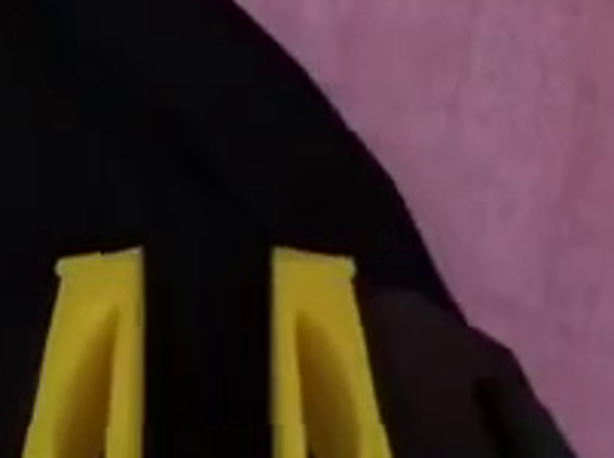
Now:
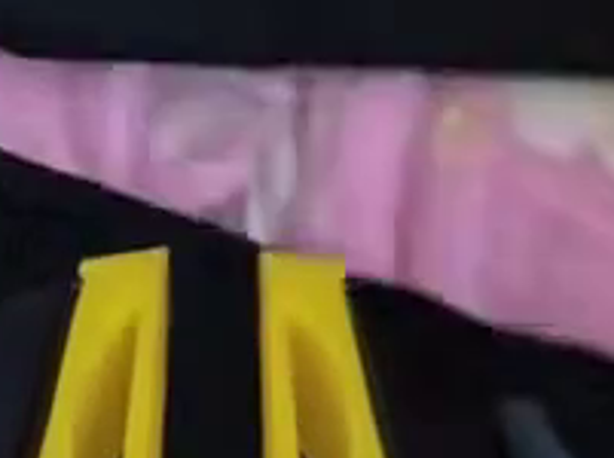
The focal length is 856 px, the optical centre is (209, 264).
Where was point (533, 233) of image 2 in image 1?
out of view
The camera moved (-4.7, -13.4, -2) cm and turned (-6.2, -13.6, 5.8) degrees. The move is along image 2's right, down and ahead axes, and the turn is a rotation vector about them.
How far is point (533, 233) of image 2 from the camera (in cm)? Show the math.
In image 1: out of view, so can't triangulate
Depth by eye ≈ 20.6 cm
